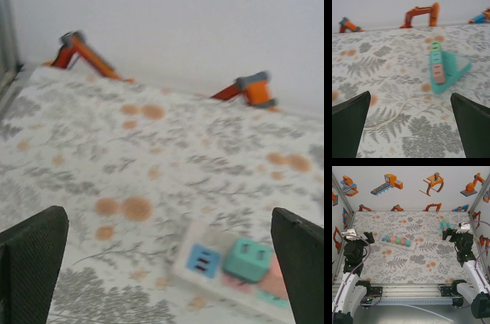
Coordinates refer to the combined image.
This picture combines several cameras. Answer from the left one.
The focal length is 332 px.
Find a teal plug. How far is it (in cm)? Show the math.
Pixel: (247, 258)
Edge pixels: (228, 250), (267, 269)
Apparent size = √((267 - 228)² + (269 - 250)²) = 43 px
Real size ≈ 4.4 cm
Depth = focal length · real size / apparent size = 332 · 4.4 / 43 = 34.0 cm
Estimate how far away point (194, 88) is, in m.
0.66
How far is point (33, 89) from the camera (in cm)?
57.0
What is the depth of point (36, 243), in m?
0.12
